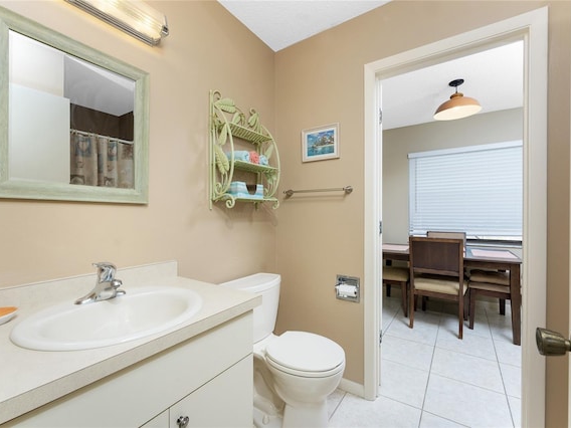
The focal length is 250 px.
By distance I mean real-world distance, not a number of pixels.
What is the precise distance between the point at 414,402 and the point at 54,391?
5.99 ft

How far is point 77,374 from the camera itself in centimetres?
52

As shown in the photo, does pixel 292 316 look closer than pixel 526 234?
No

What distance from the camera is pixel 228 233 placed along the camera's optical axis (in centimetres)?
161

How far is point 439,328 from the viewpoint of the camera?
2491 millimetres

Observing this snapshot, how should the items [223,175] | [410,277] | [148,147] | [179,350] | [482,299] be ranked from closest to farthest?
[179,350], [148,147], [223,175], [410,277], [482,299]

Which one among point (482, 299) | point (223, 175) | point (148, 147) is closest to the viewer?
point (148, 147)

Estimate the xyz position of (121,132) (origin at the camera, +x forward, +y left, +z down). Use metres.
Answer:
(1.11, 0.71, -0.36)

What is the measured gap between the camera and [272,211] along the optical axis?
76.6 inches

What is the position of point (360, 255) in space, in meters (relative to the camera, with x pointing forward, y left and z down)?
(1.58, -0.49, 0.27)

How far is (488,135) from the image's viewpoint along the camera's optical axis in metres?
3.16

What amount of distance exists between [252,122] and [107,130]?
891 mm

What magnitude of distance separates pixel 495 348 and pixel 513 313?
1.22ft

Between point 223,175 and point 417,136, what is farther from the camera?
point 417,136

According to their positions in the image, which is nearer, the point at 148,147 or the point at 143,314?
the point at 143,314

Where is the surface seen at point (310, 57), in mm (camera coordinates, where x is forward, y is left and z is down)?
(1791, -182, -1129)

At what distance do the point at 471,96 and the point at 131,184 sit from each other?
3445 mm

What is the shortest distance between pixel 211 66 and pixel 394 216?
3.23 metres

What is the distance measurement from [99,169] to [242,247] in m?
0.90

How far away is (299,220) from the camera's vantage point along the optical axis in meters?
1.86

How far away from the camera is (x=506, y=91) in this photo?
2.59 metres

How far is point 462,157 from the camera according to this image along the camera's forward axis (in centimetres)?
332

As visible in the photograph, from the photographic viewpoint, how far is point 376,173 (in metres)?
1.55
